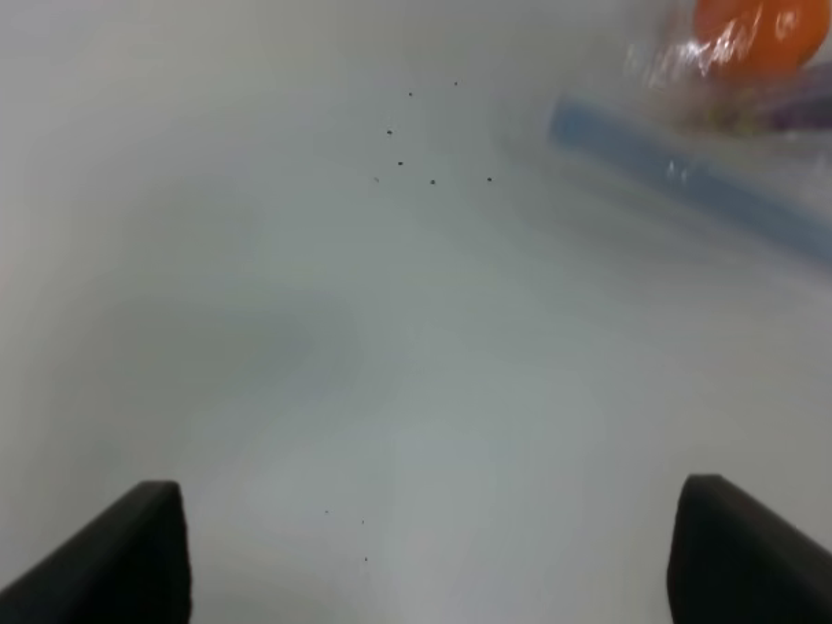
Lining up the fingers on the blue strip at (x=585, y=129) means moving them 83 mm right and 9 mm up.
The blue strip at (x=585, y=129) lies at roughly 400 mm from the camera.
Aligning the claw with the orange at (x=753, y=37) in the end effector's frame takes 150 mm right and 51 mm up.
